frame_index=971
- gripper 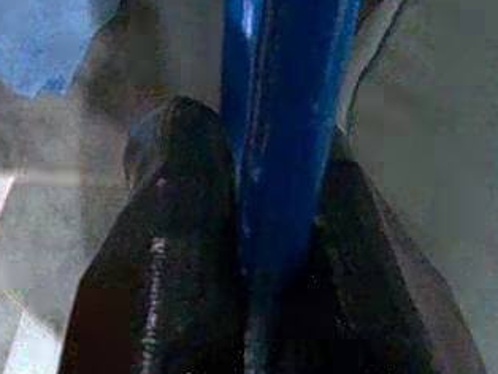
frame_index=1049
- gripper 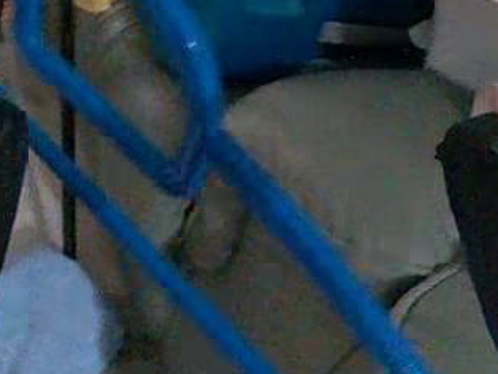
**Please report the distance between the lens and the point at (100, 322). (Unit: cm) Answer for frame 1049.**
about 87.8 centimeters

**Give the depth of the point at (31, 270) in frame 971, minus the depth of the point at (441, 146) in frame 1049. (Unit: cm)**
61.2 centimeters

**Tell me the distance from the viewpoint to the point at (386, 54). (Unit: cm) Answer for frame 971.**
about 27.2 centimeters

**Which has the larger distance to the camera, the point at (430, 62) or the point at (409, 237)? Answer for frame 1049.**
the point at (430, 62)

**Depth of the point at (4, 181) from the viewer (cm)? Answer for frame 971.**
about 73.0 centimeters

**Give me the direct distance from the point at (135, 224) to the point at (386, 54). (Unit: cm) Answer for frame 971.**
about 22.5 centimeters

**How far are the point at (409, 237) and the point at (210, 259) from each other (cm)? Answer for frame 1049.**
about 26.8 centimeters

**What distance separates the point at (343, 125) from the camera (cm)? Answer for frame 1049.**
about 48.3 centimeters

